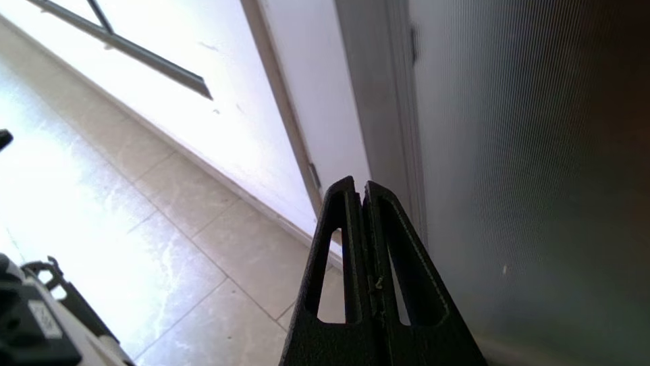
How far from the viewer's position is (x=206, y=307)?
1570 millimetres

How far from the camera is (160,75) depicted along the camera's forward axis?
1.711 m

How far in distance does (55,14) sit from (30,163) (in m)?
0.862

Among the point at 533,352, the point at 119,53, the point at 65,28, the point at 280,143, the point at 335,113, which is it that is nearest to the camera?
the point at 533,352

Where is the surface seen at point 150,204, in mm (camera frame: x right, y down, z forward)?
(-802, 98, 2014)

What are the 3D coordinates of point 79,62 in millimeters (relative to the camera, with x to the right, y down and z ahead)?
(-1571, -769, 2827)

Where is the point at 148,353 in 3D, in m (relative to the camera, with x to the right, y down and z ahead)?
(-0.616, 0.594, 1.493)

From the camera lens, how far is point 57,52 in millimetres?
3152

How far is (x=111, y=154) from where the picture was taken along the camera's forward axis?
2.365 meters

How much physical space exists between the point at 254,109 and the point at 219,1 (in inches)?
12.29

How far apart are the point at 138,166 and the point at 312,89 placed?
1.534 m

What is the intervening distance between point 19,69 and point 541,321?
4055 millimetres

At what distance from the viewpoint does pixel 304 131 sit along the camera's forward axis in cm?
117.3

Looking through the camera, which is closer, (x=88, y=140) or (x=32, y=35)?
(x=88, y=140)

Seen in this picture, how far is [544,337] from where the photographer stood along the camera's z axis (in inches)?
22.37

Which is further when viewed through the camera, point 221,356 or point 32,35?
point 32,35

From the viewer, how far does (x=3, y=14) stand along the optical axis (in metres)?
4.113

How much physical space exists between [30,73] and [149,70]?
2213 mm

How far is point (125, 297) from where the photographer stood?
5.523ft

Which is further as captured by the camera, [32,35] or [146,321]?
[32,35]

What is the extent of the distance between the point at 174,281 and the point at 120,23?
1149 mm

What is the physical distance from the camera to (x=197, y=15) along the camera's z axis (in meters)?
1.137

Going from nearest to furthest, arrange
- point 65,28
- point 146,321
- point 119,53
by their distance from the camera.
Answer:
1. point 146,321
2. point 119,53
3. point 65,28
